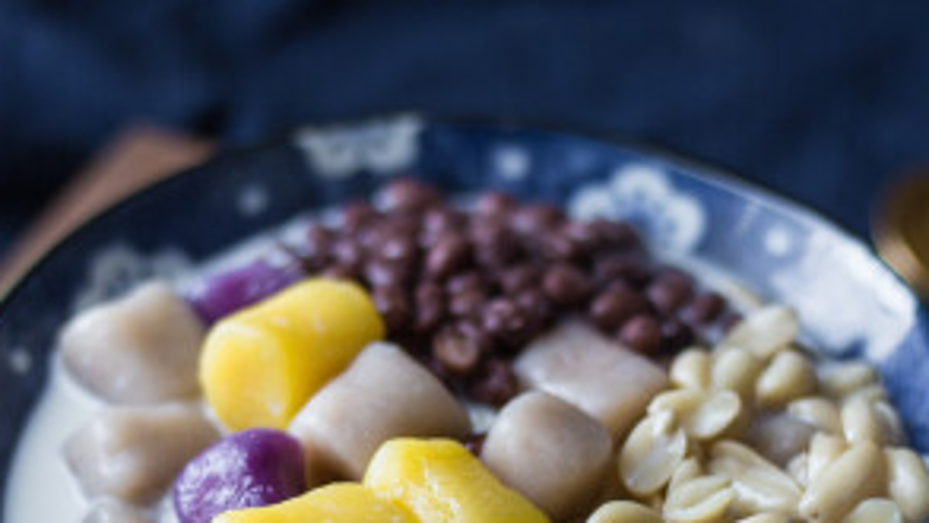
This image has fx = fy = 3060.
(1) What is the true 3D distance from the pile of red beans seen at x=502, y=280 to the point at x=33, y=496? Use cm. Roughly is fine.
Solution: 9 centimeters.
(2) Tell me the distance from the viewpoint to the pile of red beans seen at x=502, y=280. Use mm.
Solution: 555 millimeters.
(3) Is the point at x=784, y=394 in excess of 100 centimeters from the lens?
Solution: No.
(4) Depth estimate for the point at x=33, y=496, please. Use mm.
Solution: 531 millimeters.
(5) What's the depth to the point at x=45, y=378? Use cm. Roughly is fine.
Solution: 56 centimeters.
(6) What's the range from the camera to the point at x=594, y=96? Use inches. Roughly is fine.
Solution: 28 inches.
